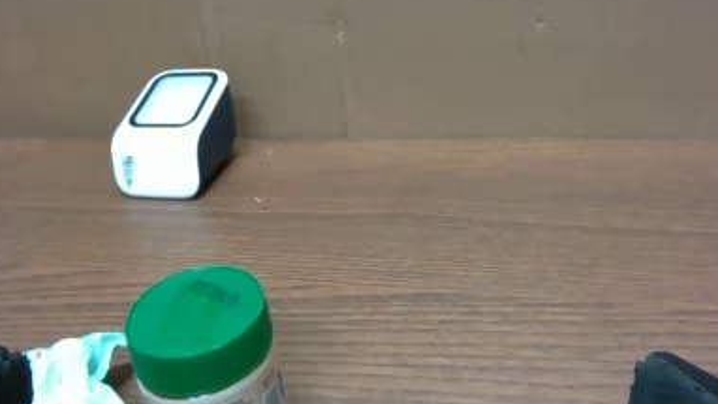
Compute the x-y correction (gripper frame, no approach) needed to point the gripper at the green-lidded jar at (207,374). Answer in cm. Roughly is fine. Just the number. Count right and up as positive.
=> (-6, -12)
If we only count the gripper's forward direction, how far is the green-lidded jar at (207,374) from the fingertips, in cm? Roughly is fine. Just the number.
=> 12
